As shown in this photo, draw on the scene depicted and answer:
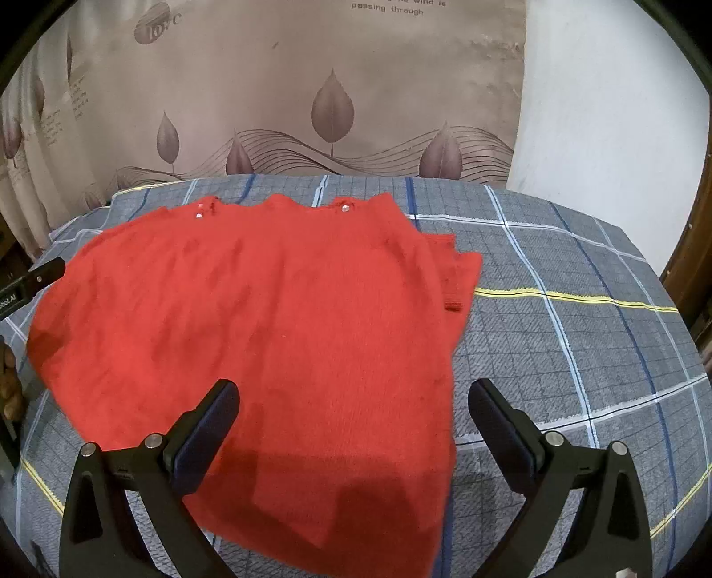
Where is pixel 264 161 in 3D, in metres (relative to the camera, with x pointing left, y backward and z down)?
(0.127, -0.335, -0.199)

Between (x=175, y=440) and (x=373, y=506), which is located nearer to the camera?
(x=175, y=440)

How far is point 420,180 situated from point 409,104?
9.9 centimetres

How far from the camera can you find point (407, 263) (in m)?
0.171

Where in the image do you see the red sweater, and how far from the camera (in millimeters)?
(263, 320), 158 millimeters

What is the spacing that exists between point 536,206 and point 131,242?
0.488m

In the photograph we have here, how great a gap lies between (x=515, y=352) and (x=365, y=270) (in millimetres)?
114

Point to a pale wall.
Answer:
(614, 102)

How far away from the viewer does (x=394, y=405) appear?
12.2 cm

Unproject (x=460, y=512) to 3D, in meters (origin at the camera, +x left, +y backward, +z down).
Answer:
(-0.049, -0.092, 0.098)

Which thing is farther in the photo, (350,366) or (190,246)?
(190,246)

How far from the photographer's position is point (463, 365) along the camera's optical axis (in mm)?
151

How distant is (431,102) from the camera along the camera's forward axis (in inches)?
9.85

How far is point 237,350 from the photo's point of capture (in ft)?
0.483

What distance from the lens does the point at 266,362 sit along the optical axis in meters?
0.142

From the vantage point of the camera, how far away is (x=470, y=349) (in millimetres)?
157

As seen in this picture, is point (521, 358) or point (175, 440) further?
point (521, 358)

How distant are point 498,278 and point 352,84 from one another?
0.260 metres

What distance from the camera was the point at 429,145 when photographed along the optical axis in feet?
0.976
